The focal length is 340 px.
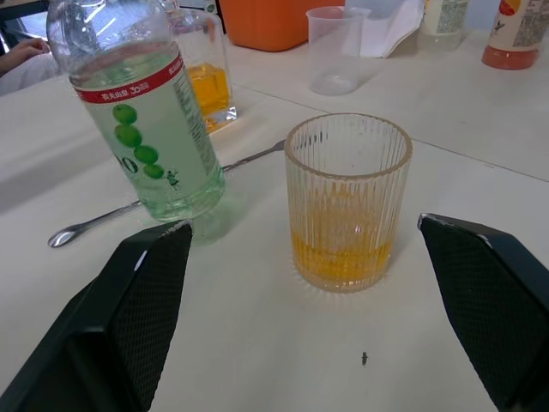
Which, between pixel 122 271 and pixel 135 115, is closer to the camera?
pixel 122 271

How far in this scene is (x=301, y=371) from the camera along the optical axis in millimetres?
183

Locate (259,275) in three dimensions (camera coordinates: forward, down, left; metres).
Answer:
(0.235, 0.052, 0.010)

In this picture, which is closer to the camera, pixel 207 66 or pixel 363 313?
pixel 363 313

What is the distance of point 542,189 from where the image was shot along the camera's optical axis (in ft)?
0.902

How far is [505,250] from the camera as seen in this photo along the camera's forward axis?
0.069m

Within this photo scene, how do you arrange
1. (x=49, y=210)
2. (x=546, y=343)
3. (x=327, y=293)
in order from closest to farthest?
1. (x=546, y=343)
2. (x=327, y=293)
3. (x=49, y=210)

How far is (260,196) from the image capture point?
298mm

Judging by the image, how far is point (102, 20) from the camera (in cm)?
16.8

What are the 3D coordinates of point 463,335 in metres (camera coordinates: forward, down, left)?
(0.081, 0.033, -0.047)

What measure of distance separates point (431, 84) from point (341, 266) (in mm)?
354

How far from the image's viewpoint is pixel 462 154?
32.2 centimetres

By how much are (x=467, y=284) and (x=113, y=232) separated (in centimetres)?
26.8

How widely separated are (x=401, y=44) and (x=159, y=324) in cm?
62.3

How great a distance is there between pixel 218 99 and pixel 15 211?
0.230 m

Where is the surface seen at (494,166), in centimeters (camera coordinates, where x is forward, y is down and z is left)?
(30.3, -3.1, -20.1)

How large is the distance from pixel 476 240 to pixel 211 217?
0.229 metres

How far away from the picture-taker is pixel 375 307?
20.9 centimetres

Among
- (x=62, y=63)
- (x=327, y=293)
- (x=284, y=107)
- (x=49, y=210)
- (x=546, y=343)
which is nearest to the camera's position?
(x=546, y=343)

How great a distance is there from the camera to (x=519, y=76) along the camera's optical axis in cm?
43.8

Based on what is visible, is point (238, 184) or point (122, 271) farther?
point (238, 184)

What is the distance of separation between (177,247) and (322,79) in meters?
0.406

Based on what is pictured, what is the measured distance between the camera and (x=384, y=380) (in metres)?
0.174
